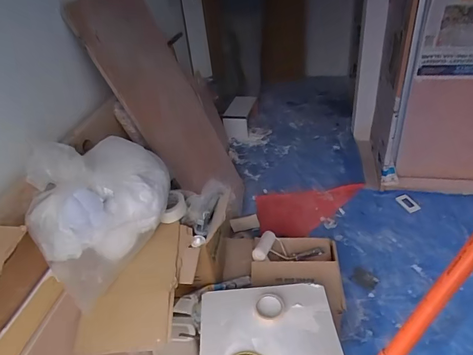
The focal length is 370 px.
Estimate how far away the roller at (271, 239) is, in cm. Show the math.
Edge pixels: (252, 252), (324, 251)
True span ~ 30.6 cm
Span in pixels = sqrt((324 - 252)**2 + (252 - 251)**2) = 72 px
Distance from the camera = focal length * true span / span in pixels = 370 * 30.6 / 72 = 157.2 cm
